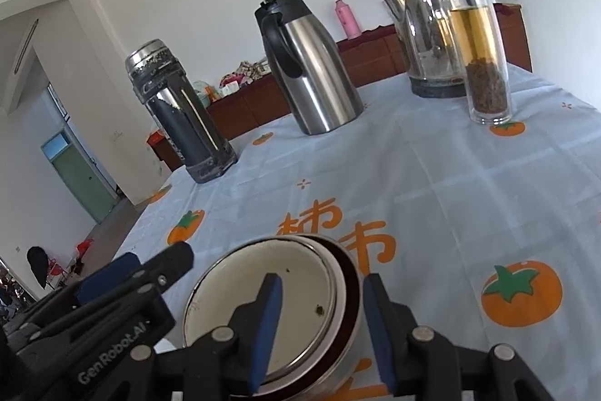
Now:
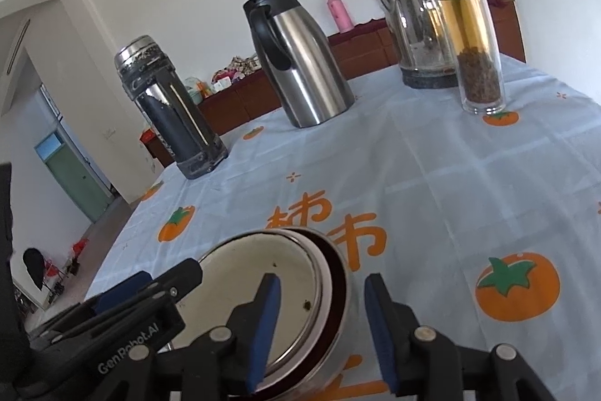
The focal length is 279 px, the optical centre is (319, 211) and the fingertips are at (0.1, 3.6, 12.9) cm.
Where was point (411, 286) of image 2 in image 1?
[418, 292]
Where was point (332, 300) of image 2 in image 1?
[346, 306]
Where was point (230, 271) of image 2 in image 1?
[244, 277]
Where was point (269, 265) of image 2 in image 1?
[283, 270]
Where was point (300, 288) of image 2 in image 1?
[312, 292]
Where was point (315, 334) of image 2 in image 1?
[329, 339]
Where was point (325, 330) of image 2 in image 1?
[339, 334]
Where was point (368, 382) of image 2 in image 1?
[377, 384]
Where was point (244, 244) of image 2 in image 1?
[259, 250]
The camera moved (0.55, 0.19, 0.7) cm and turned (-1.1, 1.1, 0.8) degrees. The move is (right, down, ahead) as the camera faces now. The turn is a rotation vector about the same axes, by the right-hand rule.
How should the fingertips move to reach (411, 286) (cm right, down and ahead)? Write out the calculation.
Same point in image 1: (418, 292)
Lens distortion: small
Without the rotation = (418, 292) rotated by (1.1, -1.1, -0.8) degrees = (413, 284)
Shift in x = 413 - 411 = 2 px, too small to triangulate
Depth by eye: about 18.6 cm
Right of the camera: about 6.6 cm
Down from the camera: about 5.3 cm
Offset = (right, down, depth) - fingertips = (6.6, 5.3, 18.6) - (0.1, 3.6, 12.9) = (6.5, 1.7, 5.7) cm
Between the fingers? no
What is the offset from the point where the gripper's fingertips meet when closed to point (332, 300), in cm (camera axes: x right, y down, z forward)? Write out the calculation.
Same point in image 1: (346, 306)
Lens distortion: small
Without the rotation = (346, 306) rotated by (1.1, -1.1, -0.8) degrees = (342, 300)
Shift in x = 342 - 332 = 10 px
Pixels from centre = 342 - 319 = 23 px
Depth = (focal length * move right - pixels from centre * move ahead) / shift = (279 * 0.55 - 23 * 0.7) / 10 = (153.45 - 16.1) / 10 = 137.35 / 10 = 13.7 cm
Right of the camera = (x - centre x) * depth / focal length = (332 - 319) * 13.7 / 279 = 0.6 cm
Down from the camera = (y - centre y) * depth / focal length = (300 - 211) * 13.7 / 279 = 4.4 cm
Offset = (right, down, depth) - fingertips = (0.6, 4.4, 13.7) - (0.1, 3.6, 12.9) = (0.5, 0.8, 0.8) cm
Between the fingers? maybe
